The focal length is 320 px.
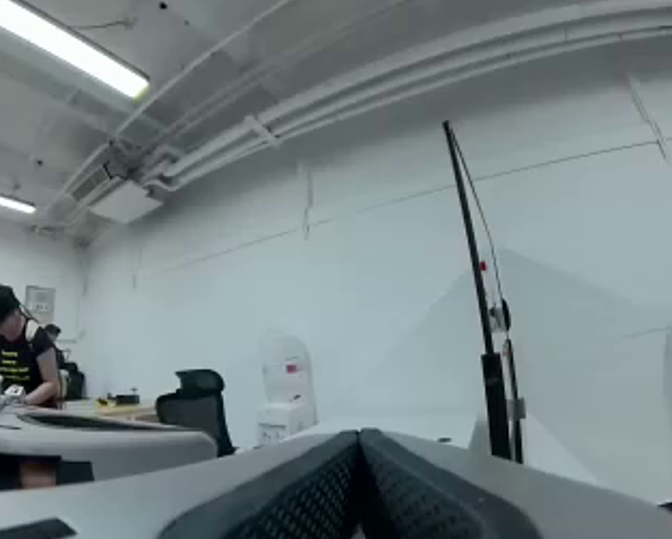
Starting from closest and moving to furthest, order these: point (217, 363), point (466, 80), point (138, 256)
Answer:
1. point (466, 80)
2. point (217, 363)
3. point (138, 256)

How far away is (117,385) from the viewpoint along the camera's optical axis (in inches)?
142.01

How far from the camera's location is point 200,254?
123.30 inches

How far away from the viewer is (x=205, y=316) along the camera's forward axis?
293.7cm

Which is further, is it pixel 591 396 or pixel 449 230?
pixel 449 230

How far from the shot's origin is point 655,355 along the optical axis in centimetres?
126.8

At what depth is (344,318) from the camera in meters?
2.231

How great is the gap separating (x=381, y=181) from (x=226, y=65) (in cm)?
178.7

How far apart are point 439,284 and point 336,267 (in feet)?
2.494

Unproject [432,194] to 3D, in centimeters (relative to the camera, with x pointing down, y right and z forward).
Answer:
(-50.9, 64.7, 208.9)

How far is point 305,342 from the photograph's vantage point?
234.3cm

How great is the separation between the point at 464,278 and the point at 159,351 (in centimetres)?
310.2

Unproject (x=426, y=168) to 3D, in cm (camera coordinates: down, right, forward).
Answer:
(-70.8, 62.4, 214.9)

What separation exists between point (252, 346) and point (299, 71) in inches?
91.50

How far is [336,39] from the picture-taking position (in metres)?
2.002

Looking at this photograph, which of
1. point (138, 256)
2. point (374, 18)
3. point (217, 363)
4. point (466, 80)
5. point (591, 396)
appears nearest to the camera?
point (591, 396)

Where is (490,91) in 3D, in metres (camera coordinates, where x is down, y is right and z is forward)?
(-1.296, 1.100, 2.016)

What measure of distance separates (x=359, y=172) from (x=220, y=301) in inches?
65.78

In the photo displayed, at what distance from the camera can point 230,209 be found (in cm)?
303.5

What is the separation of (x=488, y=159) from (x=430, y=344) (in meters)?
1.265

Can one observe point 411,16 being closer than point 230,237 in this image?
Yes

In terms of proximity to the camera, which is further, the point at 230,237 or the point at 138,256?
the point at 138,256

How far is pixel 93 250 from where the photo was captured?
460.3 cm
